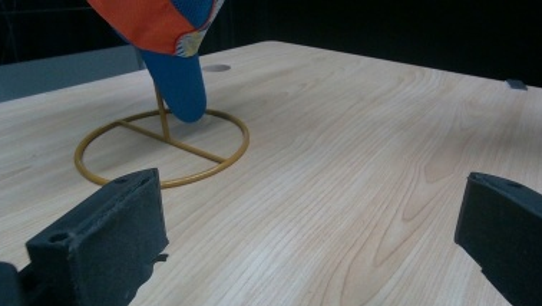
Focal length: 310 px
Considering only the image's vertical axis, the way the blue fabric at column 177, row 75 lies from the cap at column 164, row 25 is down.
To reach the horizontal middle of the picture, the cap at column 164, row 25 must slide right.
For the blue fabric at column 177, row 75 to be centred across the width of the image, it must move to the right.
